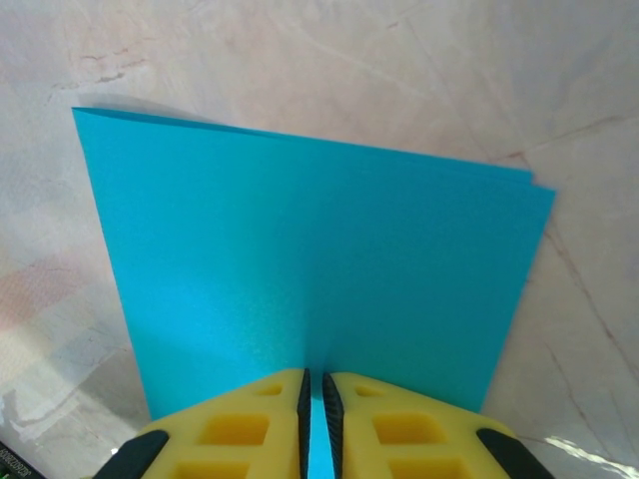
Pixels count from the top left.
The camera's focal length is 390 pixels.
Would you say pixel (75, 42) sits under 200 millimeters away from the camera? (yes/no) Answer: yes
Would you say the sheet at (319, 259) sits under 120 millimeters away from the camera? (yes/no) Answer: yes
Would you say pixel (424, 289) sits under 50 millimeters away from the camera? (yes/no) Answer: no
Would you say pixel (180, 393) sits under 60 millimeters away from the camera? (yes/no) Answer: no
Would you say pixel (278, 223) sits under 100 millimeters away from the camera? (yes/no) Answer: yes
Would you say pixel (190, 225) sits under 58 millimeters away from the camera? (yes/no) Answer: no
